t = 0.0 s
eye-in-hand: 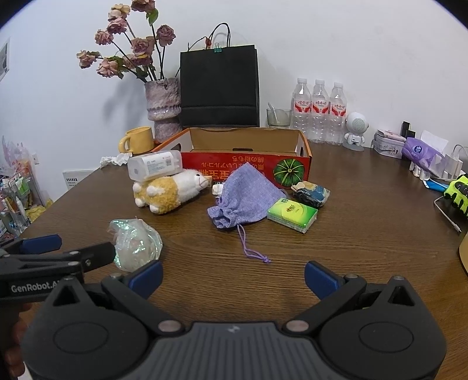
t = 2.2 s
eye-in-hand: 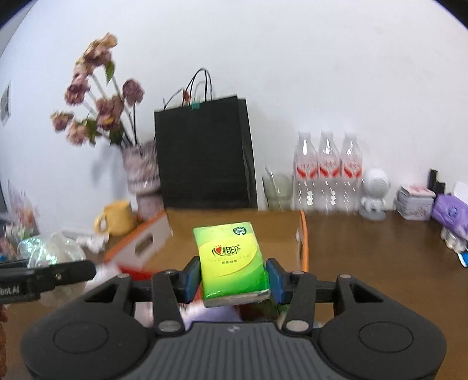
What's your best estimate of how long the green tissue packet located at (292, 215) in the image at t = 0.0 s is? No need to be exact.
Somewhere around 7 centimeters.

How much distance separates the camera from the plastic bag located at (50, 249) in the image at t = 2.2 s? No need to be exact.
Roughly 14 centimeters.

